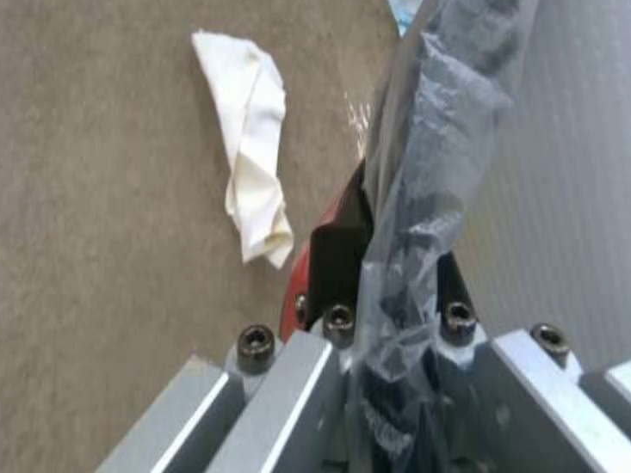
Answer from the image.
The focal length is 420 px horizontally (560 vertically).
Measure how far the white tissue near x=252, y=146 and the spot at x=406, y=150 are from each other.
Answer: 14.2 inches
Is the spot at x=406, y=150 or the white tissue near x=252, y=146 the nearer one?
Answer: the spot at x=406, y=150
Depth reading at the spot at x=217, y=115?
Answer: 19.4 inches
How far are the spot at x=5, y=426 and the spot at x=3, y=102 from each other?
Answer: 10.1 inches
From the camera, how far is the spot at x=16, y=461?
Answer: 13.9 inches
